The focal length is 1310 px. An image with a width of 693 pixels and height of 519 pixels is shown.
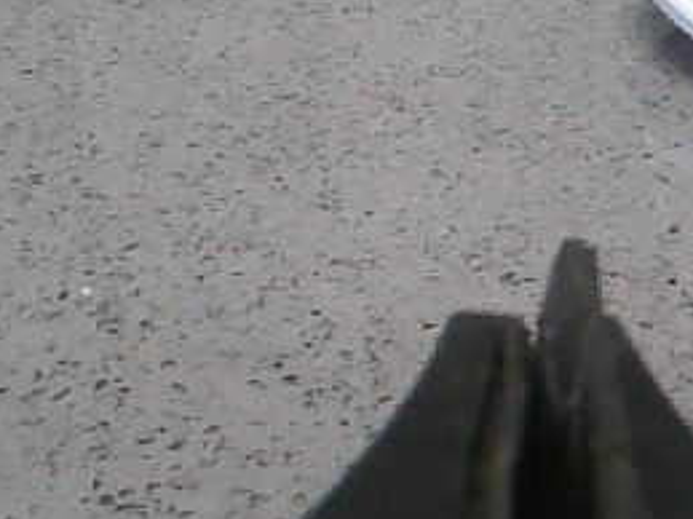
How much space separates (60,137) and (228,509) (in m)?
0.135

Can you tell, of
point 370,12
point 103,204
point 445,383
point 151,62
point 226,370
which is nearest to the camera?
point 445,383

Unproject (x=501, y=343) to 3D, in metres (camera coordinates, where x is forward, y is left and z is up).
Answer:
(0.106, -0.012, -0.007)

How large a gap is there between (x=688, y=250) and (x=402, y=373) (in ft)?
0.234

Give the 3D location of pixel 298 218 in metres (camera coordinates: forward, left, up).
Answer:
(0.289, 0.010, 0.009)

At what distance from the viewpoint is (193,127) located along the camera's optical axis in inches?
12.83

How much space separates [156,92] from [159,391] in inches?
4.73

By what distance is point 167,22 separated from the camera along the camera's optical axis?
0.379 m

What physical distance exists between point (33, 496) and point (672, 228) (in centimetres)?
13.7

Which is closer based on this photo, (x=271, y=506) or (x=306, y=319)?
(x=271, y=506)

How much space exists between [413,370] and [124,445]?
50mm

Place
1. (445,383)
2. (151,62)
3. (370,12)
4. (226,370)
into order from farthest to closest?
(370,12) > (151,62) > (226,370) > (445,383)

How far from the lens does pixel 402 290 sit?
26.4 cm

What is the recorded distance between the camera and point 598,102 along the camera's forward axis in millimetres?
331

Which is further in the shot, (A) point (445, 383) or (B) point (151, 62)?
(B) point (151, 62)

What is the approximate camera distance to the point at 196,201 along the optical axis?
11.64 inches

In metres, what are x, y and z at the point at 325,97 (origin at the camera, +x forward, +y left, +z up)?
(0.336, 0.006, 0.041)

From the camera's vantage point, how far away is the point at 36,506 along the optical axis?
220 mm

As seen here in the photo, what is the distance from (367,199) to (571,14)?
120mm

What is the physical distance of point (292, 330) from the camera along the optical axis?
255 mm

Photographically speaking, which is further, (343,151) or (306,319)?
(343,151)

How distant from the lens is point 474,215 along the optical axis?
28.7 cm

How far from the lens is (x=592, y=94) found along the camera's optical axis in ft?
1.095
